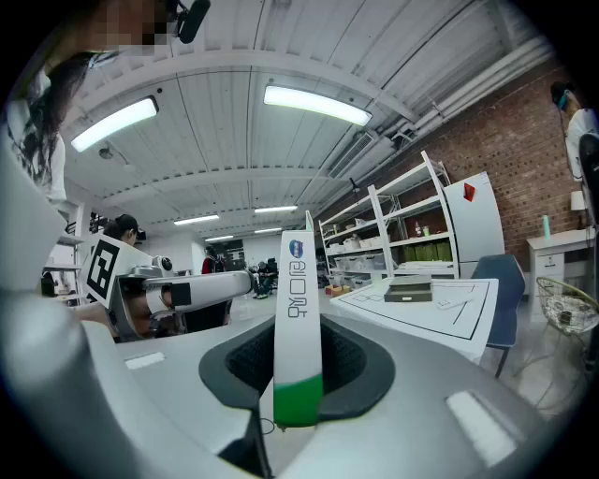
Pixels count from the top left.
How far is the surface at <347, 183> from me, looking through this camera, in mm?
~3477 mm
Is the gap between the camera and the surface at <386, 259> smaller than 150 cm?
no
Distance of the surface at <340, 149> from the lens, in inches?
~91.7 in
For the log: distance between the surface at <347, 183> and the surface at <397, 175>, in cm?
~145.5 cm
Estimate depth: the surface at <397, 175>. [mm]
~2162 mm
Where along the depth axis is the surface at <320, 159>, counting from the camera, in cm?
~259.7 cm
